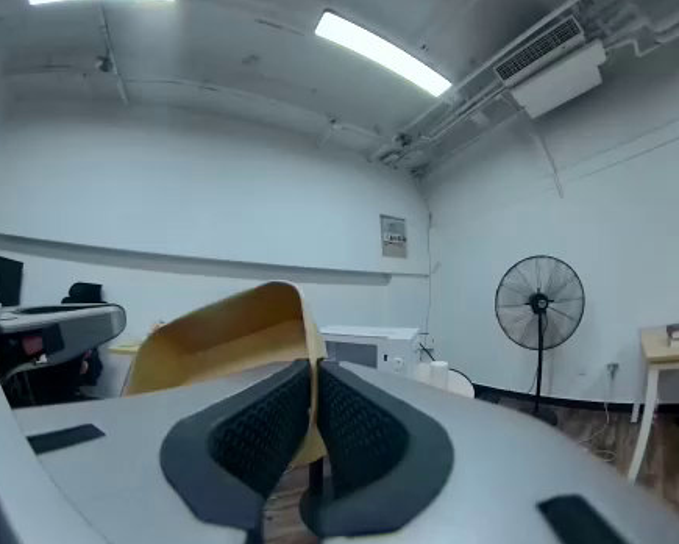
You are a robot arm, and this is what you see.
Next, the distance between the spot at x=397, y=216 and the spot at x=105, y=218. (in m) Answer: 3.42
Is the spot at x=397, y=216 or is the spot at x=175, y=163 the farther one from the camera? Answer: spot at x=397, y=216
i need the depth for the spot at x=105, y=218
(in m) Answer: 1.48
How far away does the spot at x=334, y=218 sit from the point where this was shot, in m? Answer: 2.71
